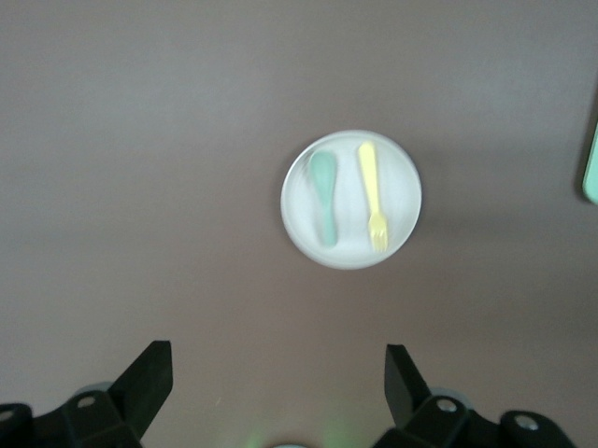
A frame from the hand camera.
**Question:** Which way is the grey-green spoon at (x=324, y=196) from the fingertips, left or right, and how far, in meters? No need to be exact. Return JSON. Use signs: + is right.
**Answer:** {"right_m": 0.04}

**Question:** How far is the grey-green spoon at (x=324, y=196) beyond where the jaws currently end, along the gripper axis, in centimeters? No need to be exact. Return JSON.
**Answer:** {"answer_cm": 38}

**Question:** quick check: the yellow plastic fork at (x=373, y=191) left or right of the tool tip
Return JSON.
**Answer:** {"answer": "right"}

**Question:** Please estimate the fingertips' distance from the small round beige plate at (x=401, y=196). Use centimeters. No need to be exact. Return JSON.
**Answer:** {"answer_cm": 42}

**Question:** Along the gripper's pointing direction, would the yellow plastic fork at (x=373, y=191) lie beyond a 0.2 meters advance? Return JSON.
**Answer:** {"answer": true}

